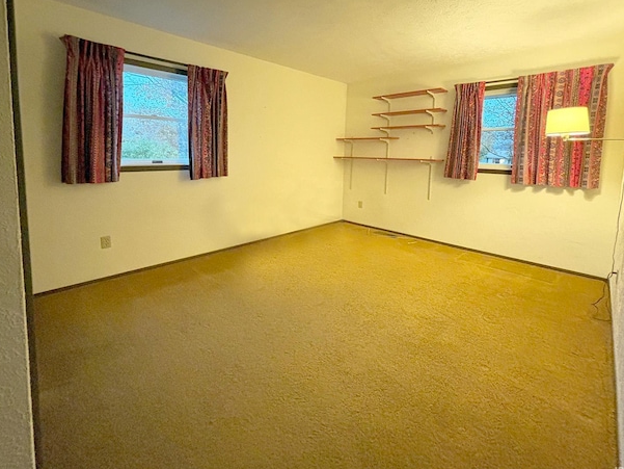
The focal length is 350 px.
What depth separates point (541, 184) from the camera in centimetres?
366

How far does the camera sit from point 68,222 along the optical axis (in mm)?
3046

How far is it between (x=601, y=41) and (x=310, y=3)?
278 centimetres

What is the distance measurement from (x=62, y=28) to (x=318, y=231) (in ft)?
11.9

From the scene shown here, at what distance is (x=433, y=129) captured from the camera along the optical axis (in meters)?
4.59

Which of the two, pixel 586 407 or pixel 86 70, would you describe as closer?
pixel 586 407

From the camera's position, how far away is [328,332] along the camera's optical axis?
242 centimetres

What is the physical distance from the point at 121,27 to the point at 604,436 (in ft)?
14.2

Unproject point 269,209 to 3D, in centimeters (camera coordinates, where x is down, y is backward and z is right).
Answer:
(-34, -474, -57)

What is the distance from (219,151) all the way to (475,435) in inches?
134

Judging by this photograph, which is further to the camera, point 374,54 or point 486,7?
point 374,54

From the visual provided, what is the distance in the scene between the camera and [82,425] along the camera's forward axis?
158 centimetres

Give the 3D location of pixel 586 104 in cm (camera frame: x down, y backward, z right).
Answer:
(-123, -328, 259)

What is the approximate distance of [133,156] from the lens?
345 cm

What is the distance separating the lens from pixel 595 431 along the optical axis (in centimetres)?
157

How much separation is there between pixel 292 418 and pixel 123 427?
2.44 feet

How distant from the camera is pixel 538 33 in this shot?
3158 millimetres

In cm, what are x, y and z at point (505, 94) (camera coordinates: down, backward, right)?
(-159, -394, 219)

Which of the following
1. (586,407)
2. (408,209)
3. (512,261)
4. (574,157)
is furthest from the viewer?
(408,209)

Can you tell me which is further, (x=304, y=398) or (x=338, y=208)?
(x=338, y=208)

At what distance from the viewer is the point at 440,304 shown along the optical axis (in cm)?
288

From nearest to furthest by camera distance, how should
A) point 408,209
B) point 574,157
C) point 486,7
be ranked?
1. point 486,7
2. point 574,157
3. point 408,209

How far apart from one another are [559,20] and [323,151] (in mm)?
3160
